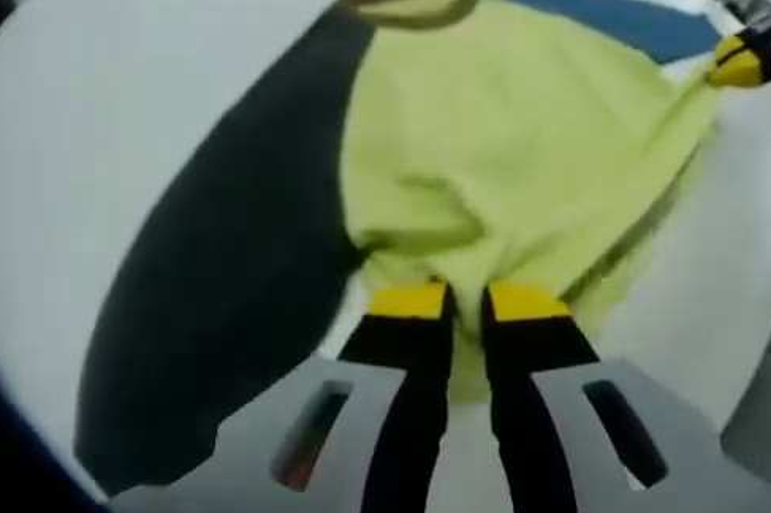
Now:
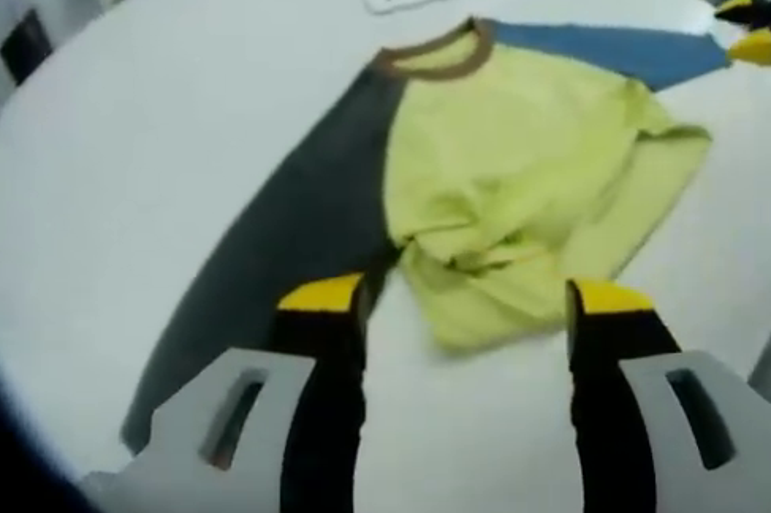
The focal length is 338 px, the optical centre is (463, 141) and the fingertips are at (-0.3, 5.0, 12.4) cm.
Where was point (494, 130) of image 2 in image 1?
[477, 93]
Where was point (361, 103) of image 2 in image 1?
[319, 52]
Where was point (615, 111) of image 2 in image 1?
[613, 82]
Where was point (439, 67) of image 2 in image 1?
[413, 15]
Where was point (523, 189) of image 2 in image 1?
[505, 168]
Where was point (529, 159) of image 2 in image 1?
[515, 132]
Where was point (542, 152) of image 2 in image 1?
[533, 124]
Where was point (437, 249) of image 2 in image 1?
[398, 239]
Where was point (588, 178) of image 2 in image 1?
[580, 158]
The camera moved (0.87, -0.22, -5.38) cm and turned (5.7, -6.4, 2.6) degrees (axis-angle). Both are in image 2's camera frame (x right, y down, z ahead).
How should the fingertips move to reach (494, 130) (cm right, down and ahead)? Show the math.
Same point in image 1: (477, 93)
Lens distortion: small
Corrected for the turn = (477, 93) rotated by (-5.7, 6.4, -2.6) degrees = (513, 125)
Shift in x = 513 - 494 = 19 px
Pixels from centre = 513 - 463 = 50 px
Depth = (focal length · move right - pixels from centre · move ahead) / shift = (338 · 0.87 - 50 · (-5.38)) / 19 = (294.06 - (-269)) / 19 = 563.06 / 19 = 29.6 cm
Right of the camera = (x - centre x) · depth / focal length = (494 - 463) · 29.6 / 338 = 2.7 cm
Down from the camera = (y - centre y) · depth / focal length = (130 - 141) · 29.6 / 338 = -1.0 cm
Offset = (right, down, depth) - fingertips = (2.7, -1.0, 29.6) - (-0.3, 5.0, 12.4) = (3.0, -6.0, 17.2) cm
Is that point where the fingertips would close? no
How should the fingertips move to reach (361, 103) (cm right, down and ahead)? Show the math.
Same point in image 1: (319, 52)
Lens distortion: too large to triangulate
Estimated depth ≈ 29.7 cm
Right of the camera ≈ -9.3 cm
Down from the camera ≈ -3.4 cm
Offset = (right, down, depth) - fingertips = (-9.3, -3.4, 29.7) - (-0.3, 5.0, 12.4) = (-9.0, -8.4, 17.3) cm
Is that point where the fingertips would close? no
